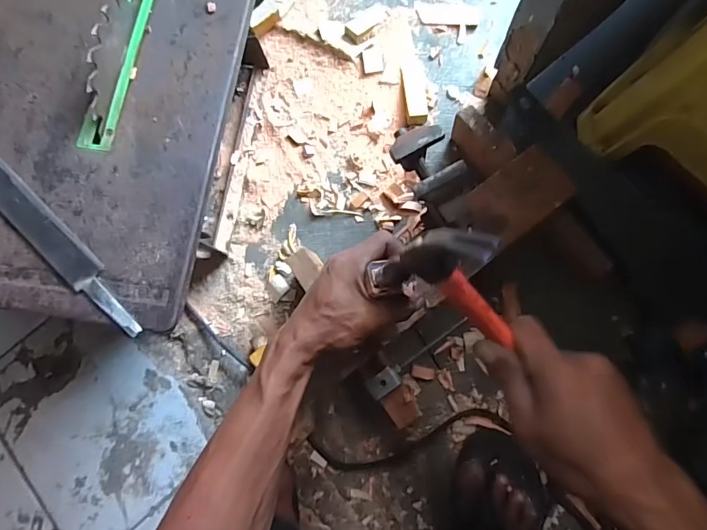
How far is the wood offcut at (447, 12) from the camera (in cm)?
68.7
